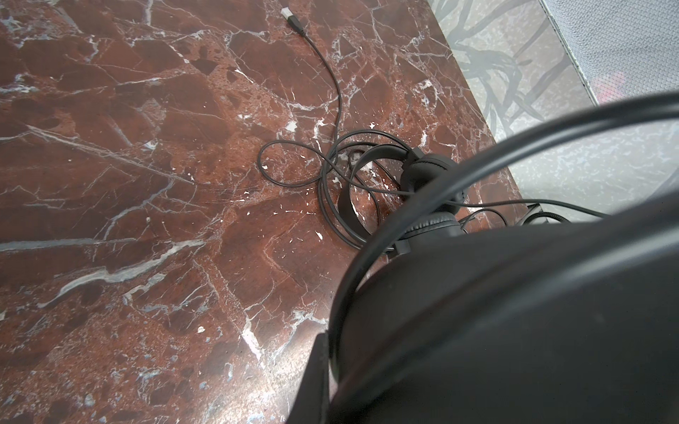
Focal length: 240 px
Which one is more distant from the lens: pixel x=297, y=165 or pixel x=81, y=348? Format: JSON
=> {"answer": "pixel x=297, y=165"}
For this photo, is pixel x=82, y=333 or pixel x=483, y=82 closer to the camera? Format: JSON
=> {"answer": "pixel x=82, y=333"}
Depth of pixel x=296, y=19 minus depth of pixel x=202, y=222? [cm] Format: JSON
=> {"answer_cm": 13.8}
What's the distance to pixel x=311, y=117 from the camera position? [cm] Format: JSON
=> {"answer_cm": 37.9}
